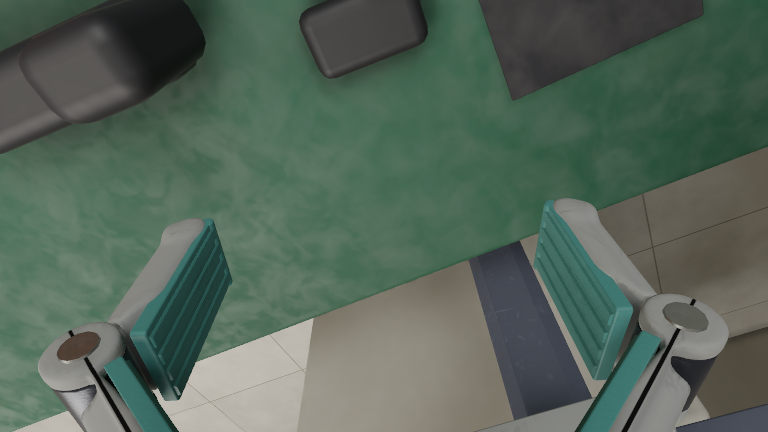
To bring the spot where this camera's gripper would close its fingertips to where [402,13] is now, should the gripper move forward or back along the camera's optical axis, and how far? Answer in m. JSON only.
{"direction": "forward", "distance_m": 0.218}

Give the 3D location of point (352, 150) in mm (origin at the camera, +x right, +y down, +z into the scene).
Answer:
(-32, -66, 446)

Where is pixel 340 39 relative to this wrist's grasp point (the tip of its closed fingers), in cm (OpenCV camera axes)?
(-3.4, -15.2, 22.8)

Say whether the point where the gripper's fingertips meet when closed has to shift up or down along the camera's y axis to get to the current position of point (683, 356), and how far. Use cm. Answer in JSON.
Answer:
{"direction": "down", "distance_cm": 1.9}

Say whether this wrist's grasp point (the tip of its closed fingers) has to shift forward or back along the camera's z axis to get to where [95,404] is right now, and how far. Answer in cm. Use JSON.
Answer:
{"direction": "back", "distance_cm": 4.9}

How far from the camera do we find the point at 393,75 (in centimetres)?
40.6

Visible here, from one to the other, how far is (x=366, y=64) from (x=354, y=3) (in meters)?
0.049

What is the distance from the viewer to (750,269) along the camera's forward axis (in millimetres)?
1531

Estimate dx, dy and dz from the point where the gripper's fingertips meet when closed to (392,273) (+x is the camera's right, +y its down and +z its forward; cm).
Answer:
(1.1, 6.2, 40.0)

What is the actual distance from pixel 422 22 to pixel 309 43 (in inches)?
3.72

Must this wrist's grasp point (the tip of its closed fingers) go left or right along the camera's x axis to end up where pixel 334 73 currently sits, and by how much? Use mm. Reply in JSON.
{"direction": "left", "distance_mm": 41}

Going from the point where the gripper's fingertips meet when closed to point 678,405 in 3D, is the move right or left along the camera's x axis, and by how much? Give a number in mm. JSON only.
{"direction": "right", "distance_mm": 56}

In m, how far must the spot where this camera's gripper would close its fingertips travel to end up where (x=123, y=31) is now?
0.220

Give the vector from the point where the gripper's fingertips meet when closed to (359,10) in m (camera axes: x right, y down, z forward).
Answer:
(-0.018, -0.170, 0.216)

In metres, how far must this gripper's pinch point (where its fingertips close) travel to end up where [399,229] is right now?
0.365

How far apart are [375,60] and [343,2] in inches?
2.03

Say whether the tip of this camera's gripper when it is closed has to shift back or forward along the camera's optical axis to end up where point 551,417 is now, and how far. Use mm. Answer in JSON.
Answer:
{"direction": "forward", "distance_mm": 180}

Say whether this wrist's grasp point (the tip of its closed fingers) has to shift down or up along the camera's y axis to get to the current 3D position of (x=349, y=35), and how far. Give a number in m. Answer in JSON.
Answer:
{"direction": "up", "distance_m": 0.155}

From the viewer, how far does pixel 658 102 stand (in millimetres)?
426

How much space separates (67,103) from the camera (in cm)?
26.2
